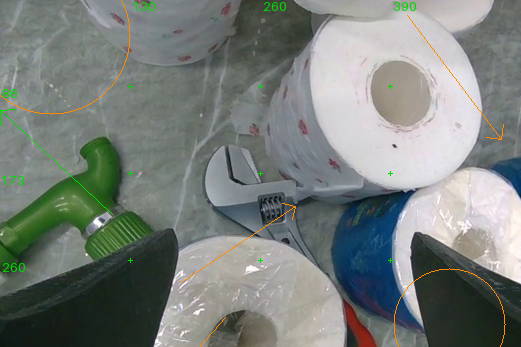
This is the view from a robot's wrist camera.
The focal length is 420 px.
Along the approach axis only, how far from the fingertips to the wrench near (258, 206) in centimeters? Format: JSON {"value_cm": 10.4}
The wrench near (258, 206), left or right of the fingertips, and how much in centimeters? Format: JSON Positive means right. {"right_cm": -3.2}
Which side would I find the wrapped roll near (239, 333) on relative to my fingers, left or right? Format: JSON {"value": "left"}
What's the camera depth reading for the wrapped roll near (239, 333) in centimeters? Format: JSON {"value_cm": 20.5}
